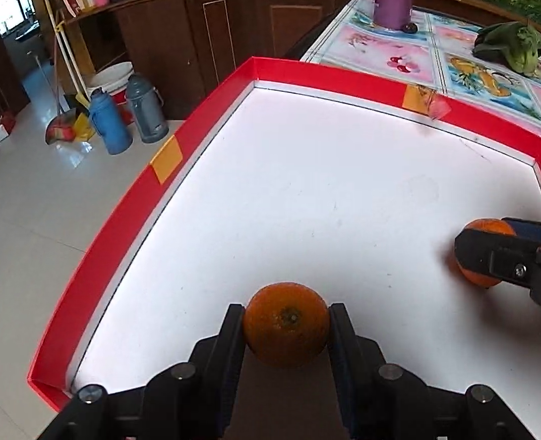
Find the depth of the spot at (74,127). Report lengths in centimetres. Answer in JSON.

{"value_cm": 156.7}

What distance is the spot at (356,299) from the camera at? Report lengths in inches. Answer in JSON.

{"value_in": 5.0}

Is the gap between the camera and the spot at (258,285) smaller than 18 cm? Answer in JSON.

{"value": true}

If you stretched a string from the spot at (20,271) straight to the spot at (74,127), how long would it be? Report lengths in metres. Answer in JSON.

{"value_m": 0.949}

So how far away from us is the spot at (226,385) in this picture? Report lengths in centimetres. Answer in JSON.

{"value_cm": 7.5}

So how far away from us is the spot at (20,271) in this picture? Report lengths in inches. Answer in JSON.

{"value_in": 41.1}

